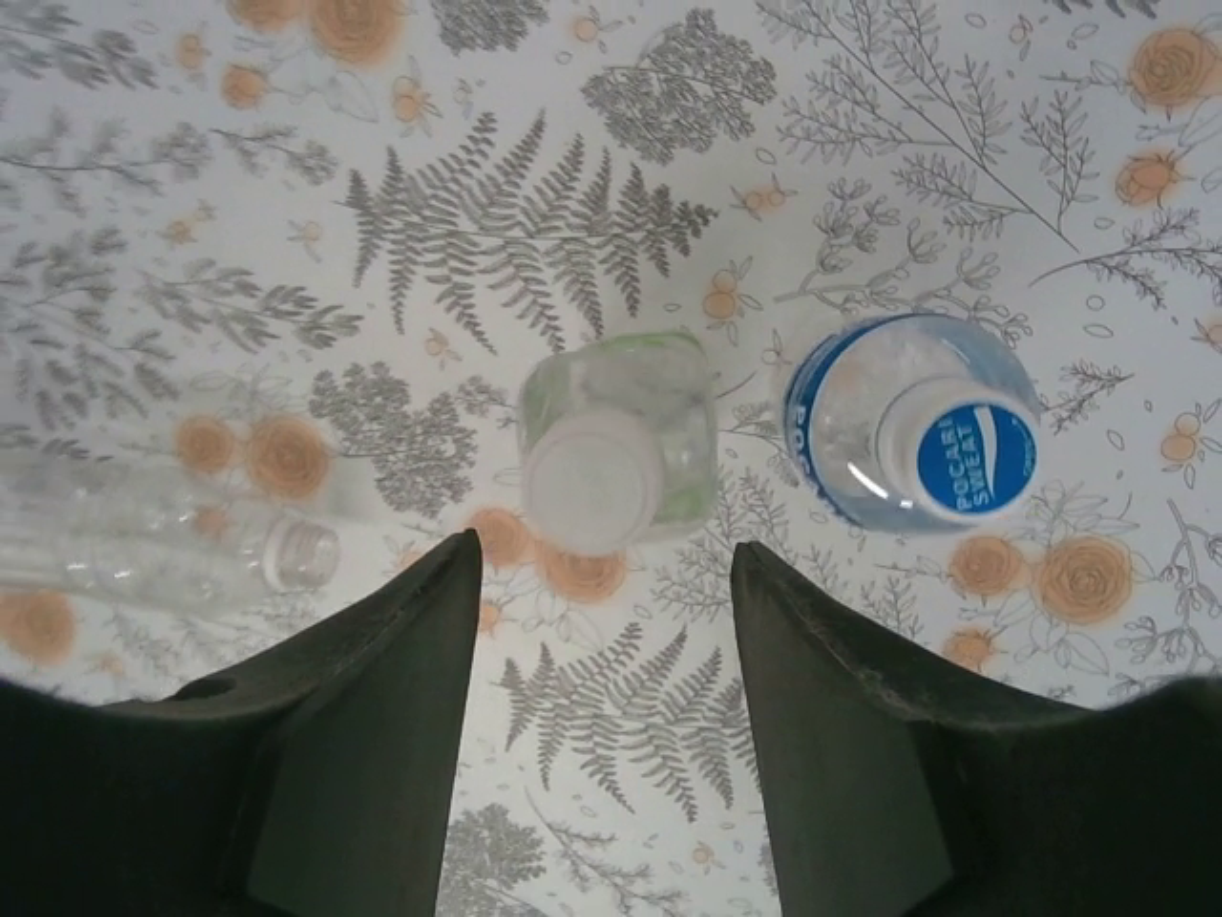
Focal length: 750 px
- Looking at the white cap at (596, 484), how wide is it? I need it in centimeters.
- 3.2 centimeters
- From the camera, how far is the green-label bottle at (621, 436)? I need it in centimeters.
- 16.9 centimeters
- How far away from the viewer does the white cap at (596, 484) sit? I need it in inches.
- 6.7 inches
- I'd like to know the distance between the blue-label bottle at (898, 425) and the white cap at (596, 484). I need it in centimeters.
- 7.1 centimeters
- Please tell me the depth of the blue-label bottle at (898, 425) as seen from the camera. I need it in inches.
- 6.8 inches
